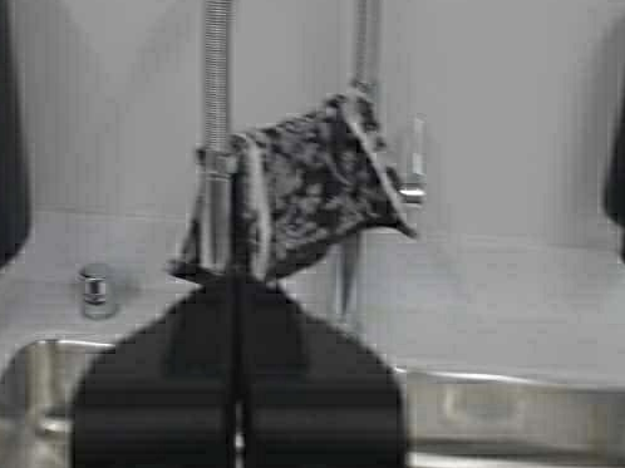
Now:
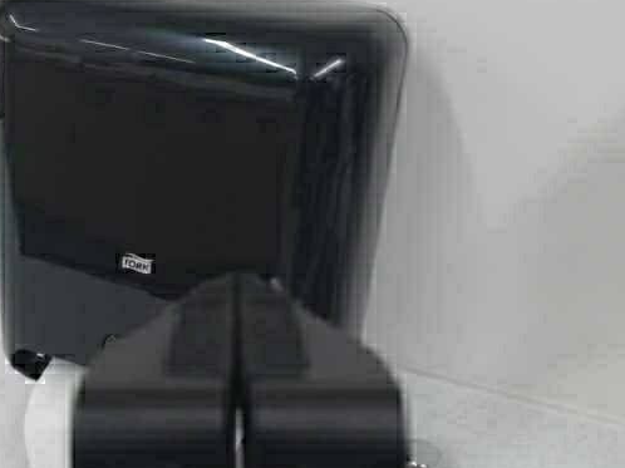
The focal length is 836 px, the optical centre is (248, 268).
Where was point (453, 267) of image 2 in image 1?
[95, 121]
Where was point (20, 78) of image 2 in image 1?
out of view
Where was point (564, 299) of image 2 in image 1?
[180, 132]
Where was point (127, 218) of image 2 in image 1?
out of view
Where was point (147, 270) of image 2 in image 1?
out of view
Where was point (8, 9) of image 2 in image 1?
out of view
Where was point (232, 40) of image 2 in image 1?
out of view
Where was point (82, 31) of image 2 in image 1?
out of view
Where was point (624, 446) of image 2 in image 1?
hidden
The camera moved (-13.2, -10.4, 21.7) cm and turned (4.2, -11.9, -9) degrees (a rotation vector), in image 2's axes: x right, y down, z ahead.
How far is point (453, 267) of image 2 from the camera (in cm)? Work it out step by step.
Same point in image 1: (95, 121)
Lens distortion: small
With the camera's turn undone = (95, 121) rotated by (-4.2, 11.9, 9) degrees = (290, 177)
Shift in x = 290 - 453 = -163 px
Pixels from centre = 290 - 248 = 42 px
Depth = (focal length × move right - pixels from centre × move ahead) / shift = (836 × (-13.2) - 42 × 21.7) / (-163) = (-11035.2 - 911.4) / (-163) = -11946.6 / (-163) = 73.3 cm
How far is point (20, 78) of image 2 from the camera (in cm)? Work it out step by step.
Same point in image 1: out of view, so can't triangulate
Estimated depth ≈ 59.9 cm
